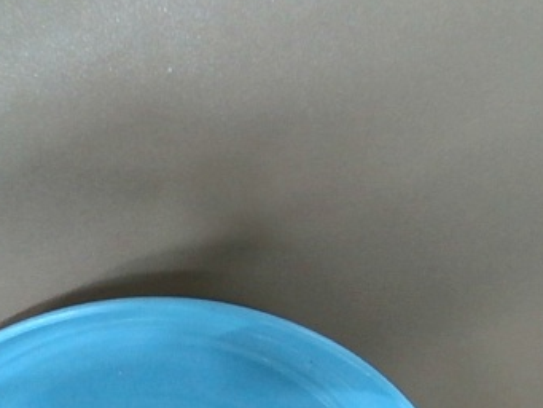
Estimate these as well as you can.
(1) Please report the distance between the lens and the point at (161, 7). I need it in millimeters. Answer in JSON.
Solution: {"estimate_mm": 173}
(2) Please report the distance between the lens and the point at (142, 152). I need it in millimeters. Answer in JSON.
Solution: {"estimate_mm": 178}
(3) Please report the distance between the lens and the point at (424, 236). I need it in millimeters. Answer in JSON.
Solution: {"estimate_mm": 200}
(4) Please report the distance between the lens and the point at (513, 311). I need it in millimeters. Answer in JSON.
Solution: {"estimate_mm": 211}
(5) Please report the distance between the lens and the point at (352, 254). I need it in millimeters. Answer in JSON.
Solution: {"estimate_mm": 196}
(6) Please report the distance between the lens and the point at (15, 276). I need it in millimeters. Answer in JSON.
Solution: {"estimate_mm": 175}
